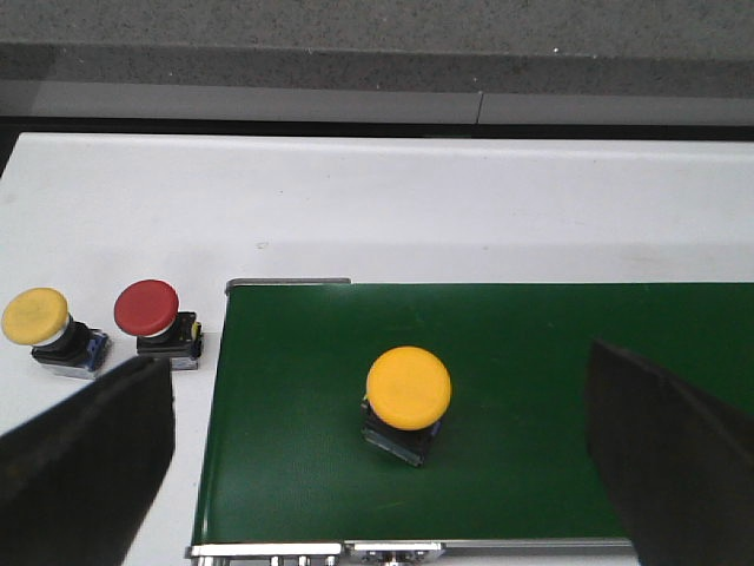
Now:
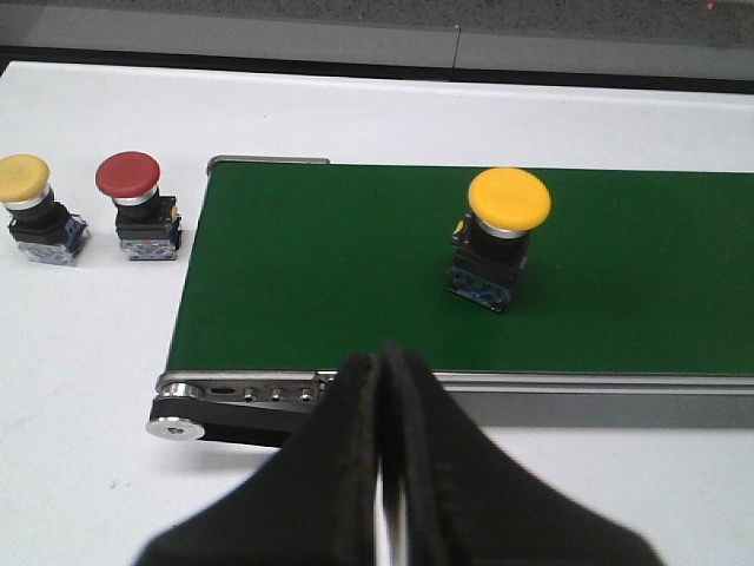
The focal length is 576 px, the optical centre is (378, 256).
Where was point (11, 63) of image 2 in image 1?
[20, 135]
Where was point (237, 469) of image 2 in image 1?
out of view
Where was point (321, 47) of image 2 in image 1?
[336, 111]
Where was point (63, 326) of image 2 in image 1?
hidden
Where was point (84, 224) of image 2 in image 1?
[105, 337]
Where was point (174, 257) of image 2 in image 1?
[196, 366]
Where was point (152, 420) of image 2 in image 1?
out of view
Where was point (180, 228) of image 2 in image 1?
[201, 335]
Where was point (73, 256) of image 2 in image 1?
[96, 371]
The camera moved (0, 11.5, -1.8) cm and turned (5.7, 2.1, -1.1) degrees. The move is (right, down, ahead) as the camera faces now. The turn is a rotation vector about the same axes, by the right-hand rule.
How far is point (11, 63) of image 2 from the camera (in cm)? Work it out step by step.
Same point in image 1: (20, 135)
Lens distortion: small
Without the rotation = (20, 135) rotated by (-5.7, -2.1, 1.1) degrees = (-2, 185)
Disparity in y = 185 - 63 = 122 px
Pixels from centre = 185 - 256 = -71 px
Depth = (focal length × move down - pixels from centre × move ahead) / disparity = (576 × 11.5 - (-71) × (-1.8)) / 122 = (6624 - 127.8) / 122 = 6496.2 / 122 = 53.2 cm
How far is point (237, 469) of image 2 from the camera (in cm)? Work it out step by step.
Same point in image 1: out of view, so can't triangulate
Depth by eye ≈ 33.0 cm
